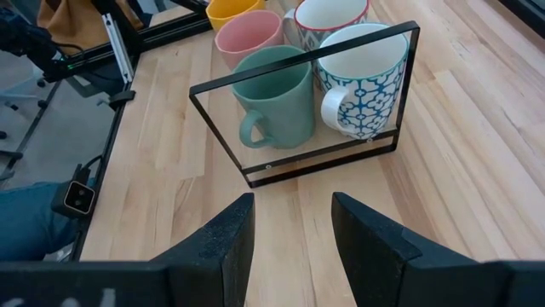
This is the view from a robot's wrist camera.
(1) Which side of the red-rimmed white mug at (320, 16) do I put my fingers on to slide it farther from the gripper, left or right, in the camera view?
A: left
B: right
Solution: A
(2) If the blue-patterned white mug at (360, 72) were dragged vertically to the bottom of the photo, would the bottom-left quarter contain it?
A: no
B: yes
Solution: A
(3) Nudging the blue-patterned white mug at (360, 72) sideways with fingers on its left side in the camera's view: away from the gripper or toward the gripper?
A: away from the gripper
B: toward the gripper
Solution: A
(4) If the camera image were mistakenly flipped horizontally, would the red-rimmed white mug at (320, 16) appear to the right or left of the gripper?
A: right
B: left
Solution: B
